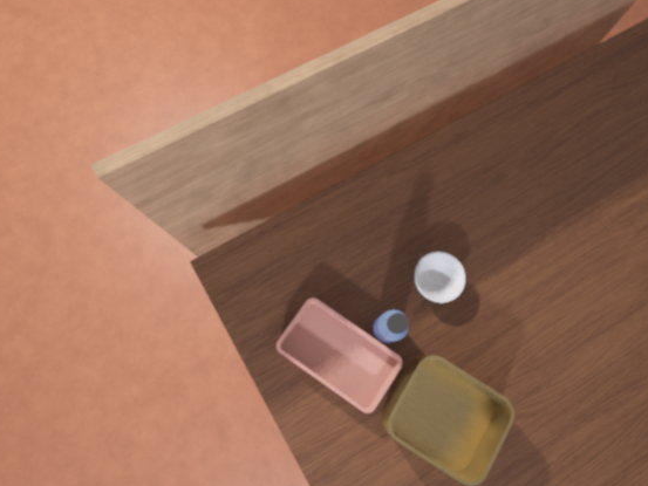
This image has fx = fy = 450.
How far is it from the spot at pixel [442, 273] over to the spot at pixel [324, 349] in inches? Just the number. 9.9
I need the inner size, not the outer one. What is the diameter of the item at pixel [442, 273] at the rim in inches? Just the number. 3.3
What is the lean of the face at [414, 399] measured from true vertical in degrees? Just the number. 90
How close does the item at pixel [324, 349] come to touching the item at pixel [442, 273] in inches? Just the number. 4.3
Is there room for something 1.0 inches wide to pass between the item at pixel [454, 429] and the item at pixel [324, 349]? No
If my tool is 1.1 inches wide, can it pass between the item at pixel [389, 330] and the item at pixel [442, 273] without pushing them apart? Yes
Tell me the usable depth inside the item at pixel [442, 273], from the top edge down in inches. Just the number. 1.3
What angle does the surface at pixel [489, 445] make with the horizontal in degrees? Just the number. 90
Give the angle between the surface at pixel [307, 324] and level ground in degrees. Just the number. 0
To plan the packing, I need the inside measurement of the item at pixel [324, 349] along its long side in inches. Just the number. 7.1
